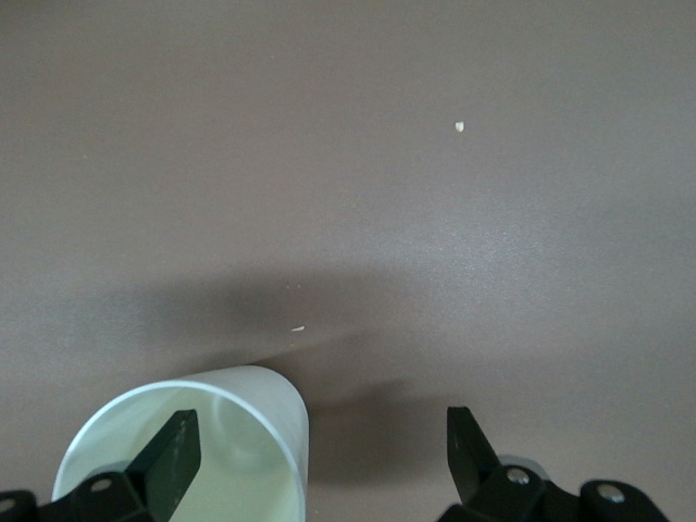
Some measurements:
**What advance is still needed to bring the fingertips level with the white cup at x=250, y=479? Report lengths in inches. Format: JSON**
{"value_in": 1.4}

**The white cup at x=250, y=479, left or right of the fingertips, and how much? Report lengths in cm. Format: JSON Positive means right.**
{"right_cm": -3.7}

